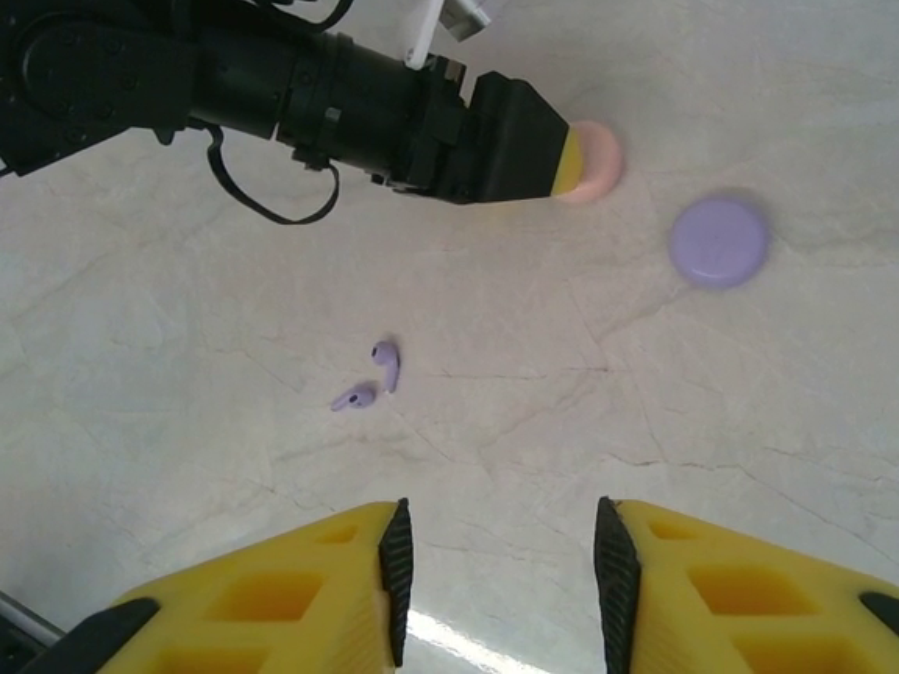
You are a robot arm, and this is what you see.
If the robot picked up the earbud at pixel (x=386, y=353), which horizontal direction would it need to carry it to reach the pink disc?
Right.
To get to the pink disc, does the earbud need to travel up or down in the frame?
Up.
